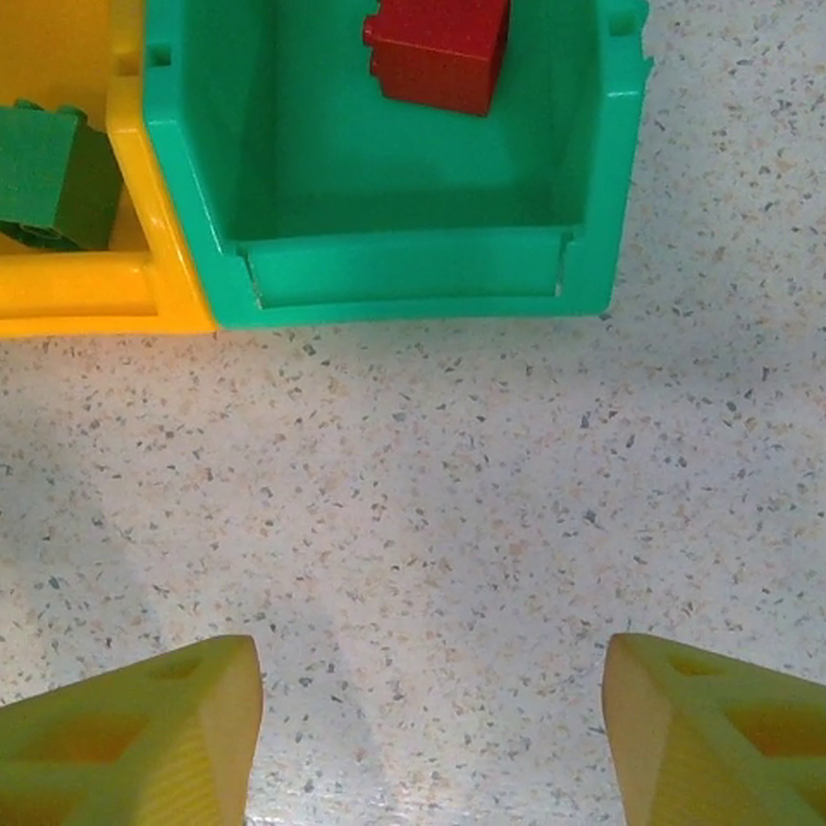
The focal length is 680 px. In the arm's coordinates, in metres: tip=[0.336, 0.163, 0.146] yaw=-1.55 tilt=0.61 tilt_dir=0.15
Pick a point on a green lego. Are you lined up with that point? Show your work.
Green lego: pixel (45, 188)
Going straight down, the gripper lands at: (466, 581)
Offset right in the image ~ -0.131 m
Offset up in the image ~ 0.128 m
Image right, in the arm's axes = (cos(yaw), sin(yaw)) = (cos(-1.55), sin(-1.55)) = (0.021, -1.000)
Image up, in the arm's axes = (-sin(yaw), cos(yaw)) = (1.000, 0.021)
Move = offset right * image right + offset up * image up = -0.131 * (0.021, -1.000) + 0.128 * (1.000, 0.021) = (0.125, 0.134) m
Goal = tip + move = (0.336, 0.163) + (0.125, 0.134) = (0.461, 0.297) m
Length of the move = sqrt(0.125**2 + 0.134**2) = 0.183 m
Lined up (within 0.02 m)? 0.183 >= 0.02, so no
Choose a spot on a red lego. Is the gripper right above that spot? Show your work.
Red lego: pixel (439, 50)
Going straight down, the gripper lands at: (466, 581)
Offset right in the image ~ -0.004 m
Offset up in the image ~ 0.164 m
Image right, in the arm's axes = (cos(yaw), sin(yaw)) = (cos(-1.55), sin(-1.55)) = (0.021, -1.000)
Image up, in the arm's axes = (-sin(yaw), cos(yaw)) = (1.000, 0.021)
Move = offset right * image right + offset up * image up = -0.004 * (0.021, -1.000) + 0.164 * (1.000, 0.021) = (0.164, 0.007) m
Goal = tip + move = (0.336, 0.163) + (0.164, 0.007) = (0.500, 0.170) m
Length of the move = sqrt(0.164**2 + 0.007**2) = 0.164 m
Lined up (within 0.02 m)? 0.164 >= 0.02, so no
